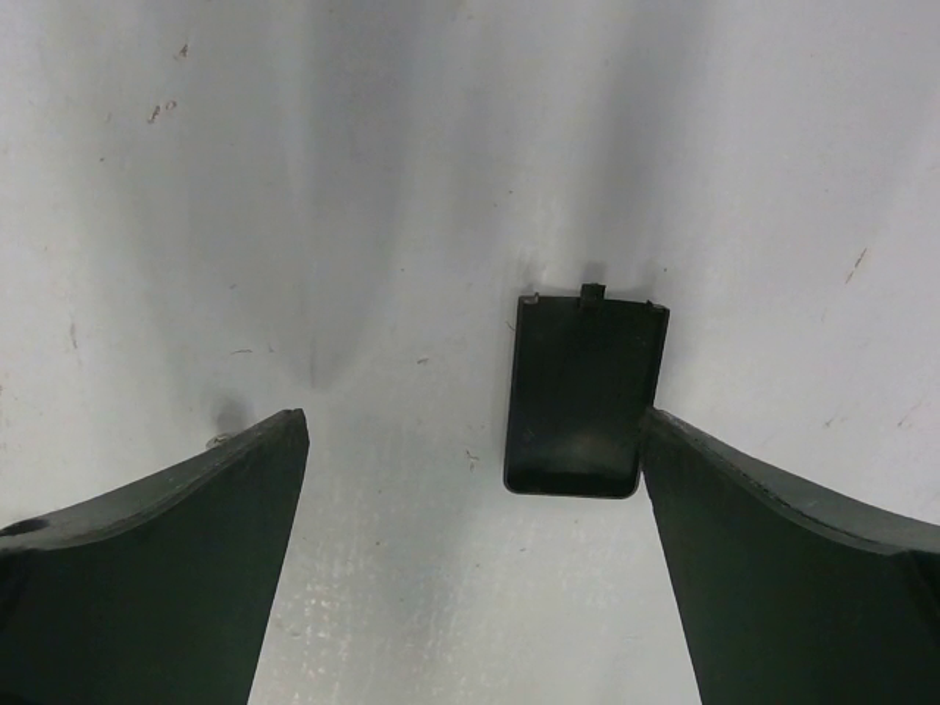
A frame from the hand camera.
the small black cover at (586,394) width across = 4.0 centimetres
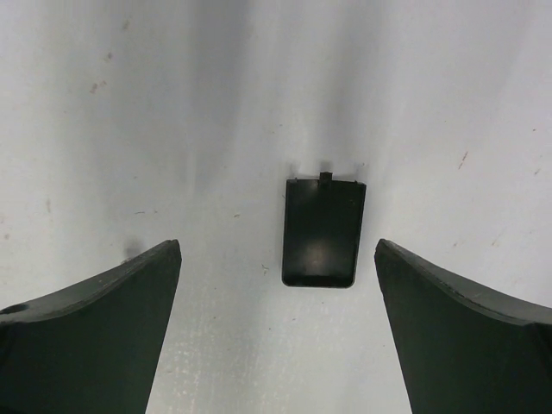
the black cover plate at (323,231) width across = 4.0 centimetres
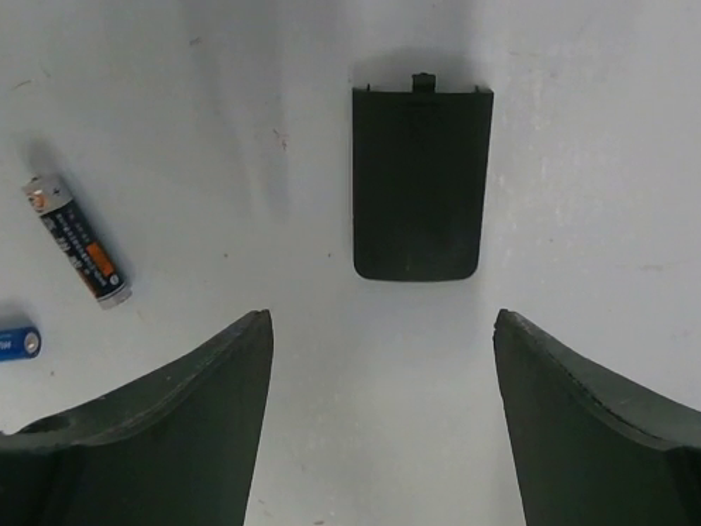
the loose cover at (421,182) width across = 3.8 centimetres
